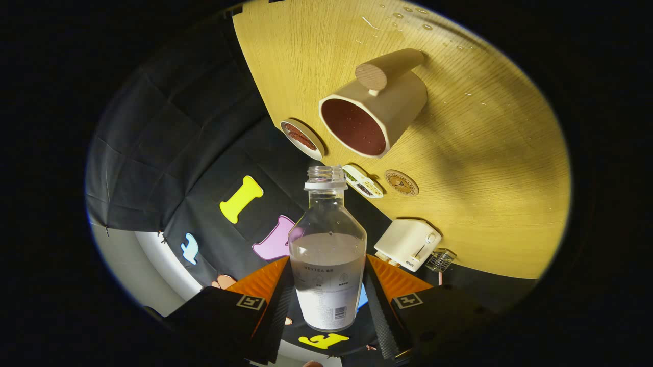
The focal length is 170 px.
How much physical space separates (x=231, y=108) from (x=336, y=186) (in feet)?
3.31

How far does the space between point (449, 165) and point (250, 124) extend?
1.09 meters

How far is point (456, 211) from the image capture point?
0.29 metres

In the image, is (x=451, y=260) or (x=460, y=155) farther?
(x=451, y=260)

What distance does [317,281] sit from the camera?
0.10m

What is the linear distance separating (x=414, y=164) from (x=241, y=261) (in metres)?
0.97

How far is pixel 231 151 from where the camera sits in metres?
0.90

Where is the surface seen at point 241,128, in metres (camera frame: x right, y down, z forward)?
(-0.571, -0.451, 0.891)

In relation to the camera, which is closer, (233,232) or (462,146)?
(462,146)

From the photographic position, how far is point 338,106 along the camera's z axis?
140mm

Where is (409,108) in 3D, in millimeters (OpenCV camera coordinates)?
(67, -80, 118)

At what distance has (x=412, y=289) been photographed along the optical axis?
0.08m

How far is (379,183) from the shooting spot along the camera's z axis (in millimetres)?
505

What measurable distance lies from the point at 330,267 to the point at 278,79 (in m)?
0.49

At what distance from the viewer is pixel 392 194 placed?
1.621ft

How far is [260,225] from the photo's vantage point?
0.79 metres

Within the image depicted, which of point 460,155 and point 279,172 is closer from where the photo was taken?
point 460,155
